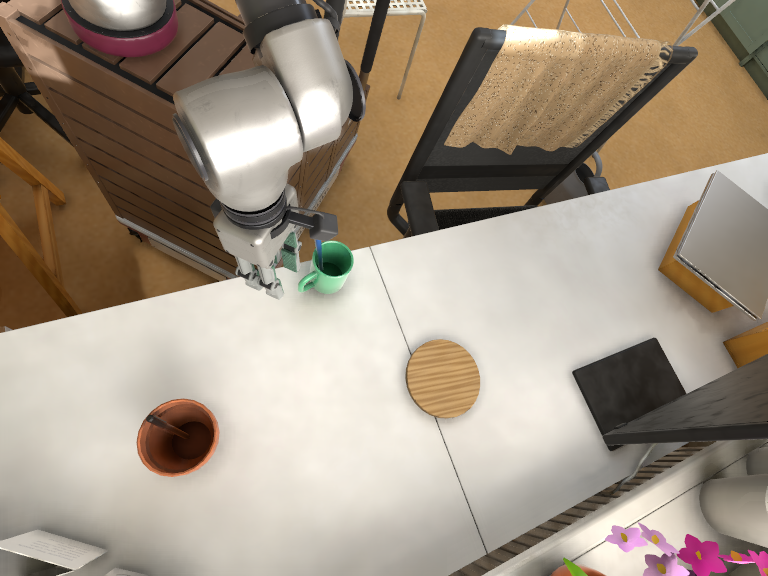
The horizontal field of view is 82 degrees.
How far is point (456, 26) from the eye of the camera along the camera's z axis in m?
2.354

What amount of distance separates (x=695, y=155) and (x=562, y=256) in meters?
2.077

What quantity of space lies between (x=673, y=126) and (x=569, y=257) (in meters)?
2.102

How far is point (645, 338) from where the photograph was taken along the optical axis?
100.5 centimetres

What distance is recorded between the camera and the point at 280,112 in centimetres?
33.3

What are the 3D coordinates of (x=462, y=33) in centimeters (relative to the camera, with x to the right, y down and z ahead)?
(42.0, -136.1, 234.6)

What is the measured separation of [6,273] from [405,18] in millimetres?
2080

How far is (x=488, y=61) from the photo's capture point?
0.854m

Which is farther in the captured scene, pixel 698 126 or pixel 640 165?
pixel 698 126

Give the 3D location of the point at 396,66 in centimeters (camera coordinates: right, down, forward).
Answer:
(6.1, -108.0, 213.8)

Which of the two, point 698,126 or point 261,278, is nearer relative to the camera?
point 261,278

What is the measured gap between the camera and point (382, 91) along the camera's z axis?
205.8 cm

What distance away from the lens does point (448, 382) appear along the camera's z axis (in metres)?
0.836

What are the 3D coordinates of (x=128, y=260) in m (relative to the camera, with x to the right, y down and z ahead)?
(-0.873, -0.094, 1.499)

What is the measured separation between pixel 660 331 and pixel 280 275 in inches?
34.31

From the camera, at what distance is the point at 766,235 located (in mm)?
1078

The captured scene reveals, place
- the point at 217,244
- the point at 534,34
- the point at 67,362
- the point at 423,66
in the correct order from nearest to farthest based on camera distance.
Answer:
the point at 67,362, the point at 534,34, the point at 217,244, the point at 423,66

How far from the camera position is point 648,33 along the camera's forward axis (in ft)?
9.161

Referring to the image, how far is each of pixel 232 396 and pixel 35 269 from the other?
793mm

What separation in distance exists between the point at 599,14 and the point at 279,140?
10.509 feet

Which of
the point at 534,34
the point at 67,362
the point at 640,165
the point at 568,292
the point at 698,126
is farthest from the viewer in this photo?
the point at 698,126

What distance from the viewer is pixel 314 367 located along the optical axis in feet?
2.610

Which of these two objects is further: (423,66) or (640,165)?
(640,165)
